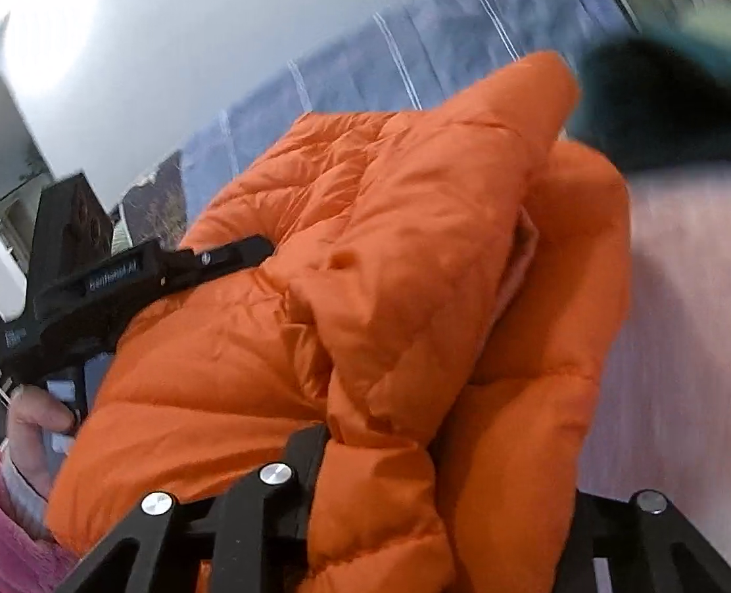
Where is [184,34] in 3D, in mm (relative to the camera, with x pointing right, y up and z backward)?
(-730, 1002, -1215)

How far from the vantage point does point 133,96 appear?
138.2cm

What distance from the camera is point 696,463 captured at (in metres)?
0.10

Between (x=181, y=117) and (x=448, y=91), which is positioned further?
(x=181, y=117)

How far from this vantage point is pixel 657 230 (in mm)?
204

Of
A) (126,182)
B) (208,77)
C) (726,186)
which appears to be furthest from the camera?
(126,182)

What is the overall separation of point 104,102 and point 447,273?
201.7cm

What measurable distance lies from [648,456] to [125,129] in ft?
6.46

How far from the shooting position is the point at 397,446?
0.07 meters

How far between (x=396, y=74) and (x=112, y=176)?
142.2 cm

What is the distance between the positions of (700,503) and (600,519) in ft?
0.26

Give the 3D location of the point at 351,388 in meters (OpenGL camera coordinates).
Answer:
(-0.003, -0.018, -0.079)

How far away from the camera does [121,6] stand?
1.16 m

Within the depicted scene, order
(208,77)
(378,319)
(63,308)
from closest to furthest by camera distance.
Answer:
(378,319) < (63,308) < (208,77)

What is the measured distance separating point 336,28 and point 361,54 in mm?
195

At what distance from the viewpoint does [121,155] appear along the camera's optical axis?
5.026 ft

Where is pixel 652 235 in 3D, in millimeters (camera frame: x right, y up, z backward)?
(178, 39, -205)

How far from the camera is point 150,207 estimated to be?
143.6 centimetres

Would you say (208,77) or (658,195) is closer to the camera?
(658,195)

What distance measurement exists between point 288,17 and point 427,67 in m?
0.56

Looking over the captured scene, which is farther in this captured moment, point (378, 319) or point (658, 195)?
point (658, 195)

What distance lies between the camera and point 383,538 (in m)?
0.06

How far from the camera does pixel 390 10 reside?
3.308 ft
